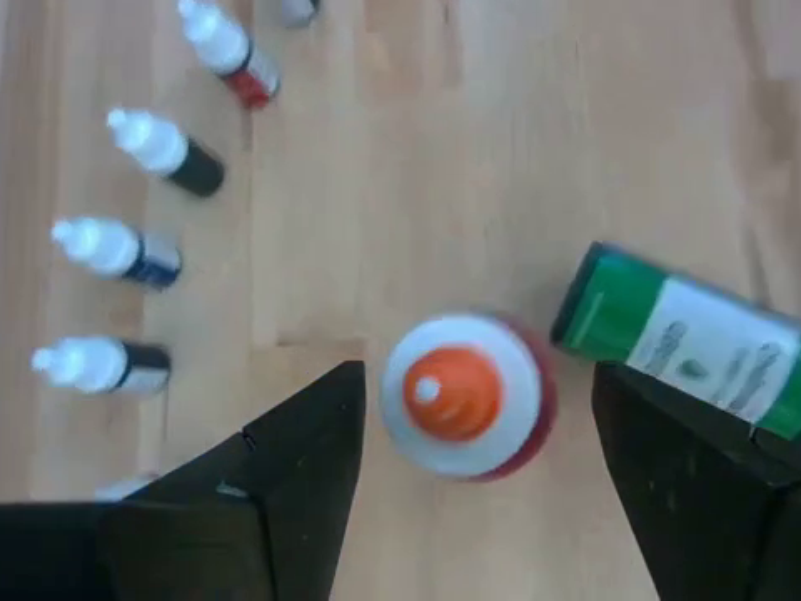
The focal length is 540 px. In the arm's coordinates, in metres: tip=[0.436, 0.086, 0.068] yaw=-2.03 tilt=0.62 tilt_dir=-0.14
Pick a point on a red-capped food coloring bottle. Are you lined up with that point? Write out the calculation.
Red-capped food coloring bottle: at (469, 391)
Where the gripper would land if lowered vertically: (494, 392)
Error right in the image ≈ 0.000 m
Error up in the image ≈ -0.001 m
Image right, in the arm's axes = (cos(yaw), sin(yaw)) = (cos(-2.03), sin(-2.03)) = (-0.443, -0.896)
Image up, in the arm's axes = (-sin(yaw), cos(yaw)) = (0.896, -0.443)
Move = error right × image right + error up × image up = 0.000 × (-0.443, -0.896) + (-0.001) × (0.896, -0.443) = (-0.001, 0.000) m
New position = tip + move = (0.436, 0.086) + (-0.001, 0.000) = (0.435, 0.086) m
Distance to move = √((-0.001)² + 0.000²) = 0.001 m
Lined up (within 0.02 m)? 0.001 < 0.02, so yes
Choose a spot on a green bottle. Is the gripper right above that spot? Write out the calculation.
Green bottle: at (644, 318)
Where the gripper would land if lowered vertically: (494, 392)
Error right in the image ≈ 0.035 m
Error up in the image ≈ 0.022 m
Image right, in the arm's axes = (cos(yaw), sin(yaw)) = (cos(-2.03), sin(-2.03)) = (-0.443, -0.896)
Image up, in the arm's axes = (-sin(yaw), cos(yaw)) = (0.896, -0.443)
Move = error right × image right + error up × image up = 0.035 × (-0.443, -0.896) + 0.022 × (0.896, -0.443) = (0.004, -0.041) m
New position = tip + move = (0.436, 0.086) + (0.004, -0.041) = (0.440, 0.045) m
Distance to move = √(0.004² + (-0.041)²) = 0.041 m
Lined up (within 0.02 m)? 0.041 ≥ 0.02, so no
